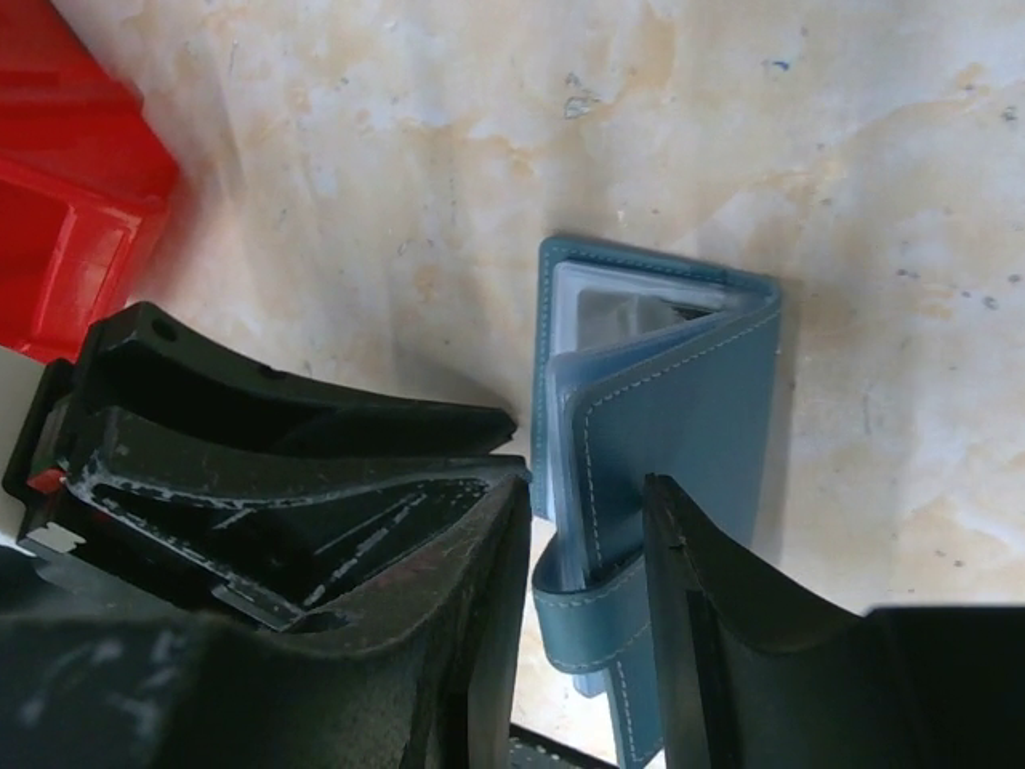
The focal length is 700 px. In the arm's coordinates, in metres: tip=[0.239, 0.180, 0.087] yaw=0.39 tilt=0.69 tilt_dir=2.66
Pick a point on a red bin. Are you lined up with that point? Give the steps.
Red bin: at (61, 183)
Going straight down, the gripper lands at: (589, 484)
Offset right in the image ≈ -0.223 m
Offset up in the image ≈ 0.053 m
Image right, in the arm's axes = (cos(yaw), sin(yaw)) = (cos(0.39), sin(0.39)) = (0.925, 0.380)
Image up, in the arm's axes = (-sin(yaw), cos(yaw)) = (-0.380, 0.925)
Move = offset right × image right + offset up × image up = -0.223 × (0.925, 0.380) + 0.053 × (-0.380, 0.925) = (-0.226, -0.036) m
Goal = tip + move = (0.239, 0.180) + (-0.226, -0.036) = (0.013, 0.144) m
Length of the move = √((-0.226)² + (-0.036)²) = 0.229 m
Lined up (within 0.02 m)? 0.229 ≥ 0.02, so no
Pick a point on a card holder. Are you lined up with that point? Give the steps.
Card holder: at (643, 367)
Going straight down, the gripper lands at: (589, 484)
Offset right in the image ≈ 0.005 m
Offset up in the image ≈ 0.024 m
Image right, in the arm's axes = (cos(yaw), sin(yaw)) = (cos(0.39), sin(0.39)) = (0.925, 0.380)
Image up, in the arm's axes = (-sin(yaw), cos(yaw)) = (-0.380, 0.925)
Move = offset right × image right + offset up × image up = 0.005 × (0.925, 0.380) + 0.024 × (-0.380, 0.925) = (-0.004, 0.024) m
Goal = tip + move = (0.239, 0.180) + (-0.004, 0.024) = (0.235, 0.204) m
Length of the move = √((-0.004)² + 0.024²) = 0.024 m
Lined up (within 0.02 m)? 0.024 ≥ 0.02, so no
